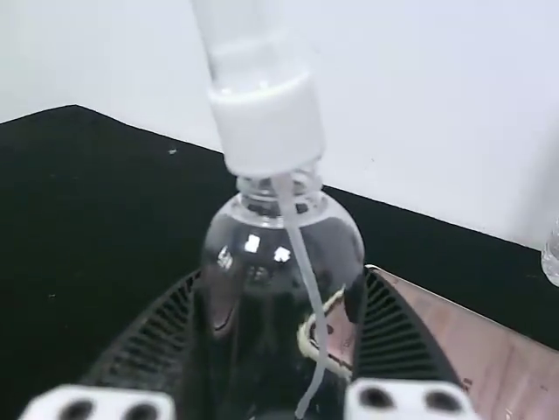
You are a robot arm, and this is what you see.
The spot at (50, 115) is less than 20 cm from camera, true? no
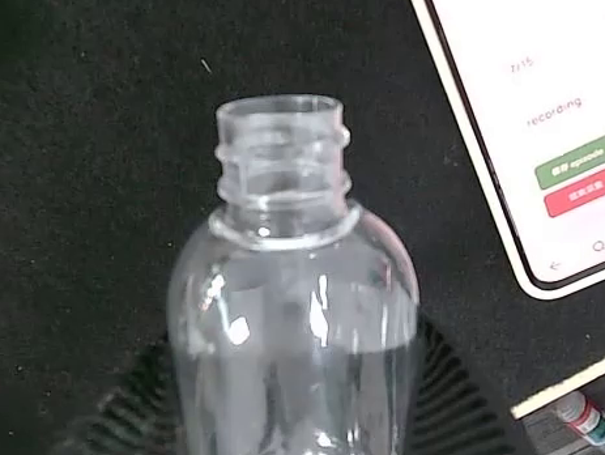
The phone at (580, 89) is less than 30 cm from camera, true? yes
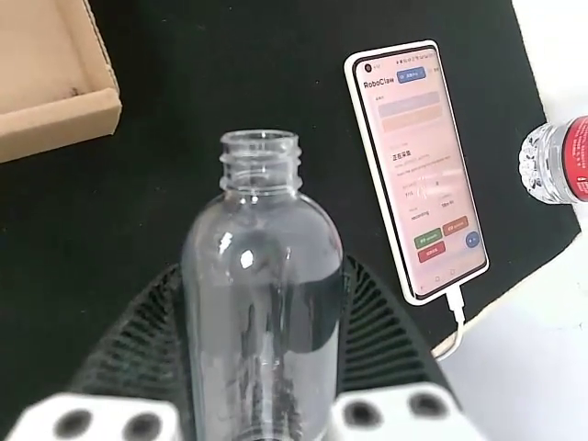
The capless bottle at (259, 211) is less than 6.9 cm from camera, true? no
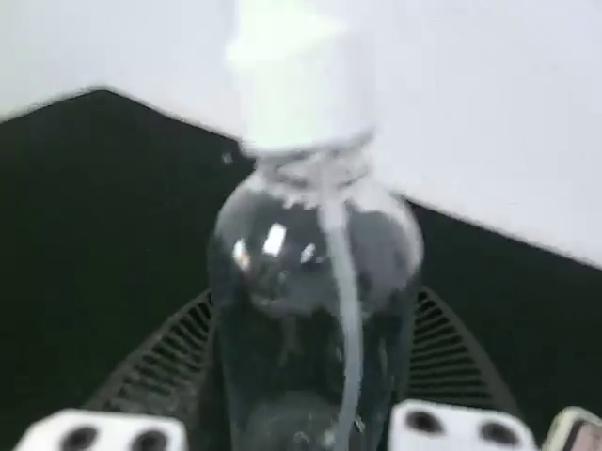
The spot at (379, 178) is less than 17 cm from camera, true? no
